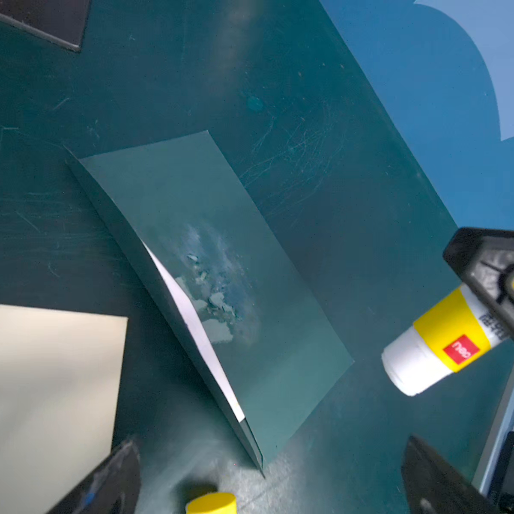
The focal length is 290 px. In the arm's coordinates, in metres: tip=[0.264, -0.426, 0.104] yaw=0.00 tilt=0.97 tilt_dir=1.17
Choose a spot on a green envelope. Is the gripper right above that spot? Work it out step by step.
Green envelope: at (172, 202)
Going straight down, the gripper lands at: (197, 421)
Error right in the picture ≈ -0.031 m
Error up in the picture ≈ 0.132 m
Picture right, in the arm's axes = (cos(yaw), sin(yaw)) = (cos(0.00), sin(0.00)) = (1.000, 0.000)
Picture up, in the arm's axes = (-sin(yaw), cos(yaw)) = (0.000, 1.000)
Move = error right * picture right + error up * picture up = -0.031 * (1.000, 0.000) + 0.132 * (0.000, 1.000) = (-0.031, 0.132) m
Target = tip + move = (0.264, -0.426) + (-0.031, 0.132) = (0.233, -0.294) m
Length of the move = sqrt((-0.031)^2 + 0.132^2) = 0.136 m
Lined up (within 0.02 m)? 0.136 >= 0.02, so no
